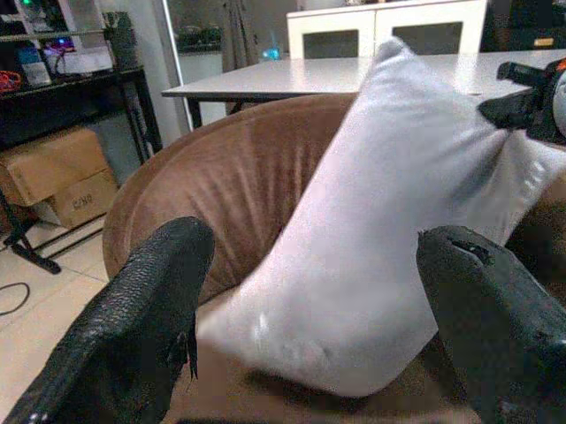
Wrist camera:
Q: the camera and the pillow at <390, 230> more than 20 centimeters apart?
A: yes
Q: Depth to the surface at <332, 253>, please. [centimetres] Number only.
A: 37.8
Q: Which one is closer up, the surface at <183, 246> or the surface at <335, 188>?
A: surface at <183, 246>
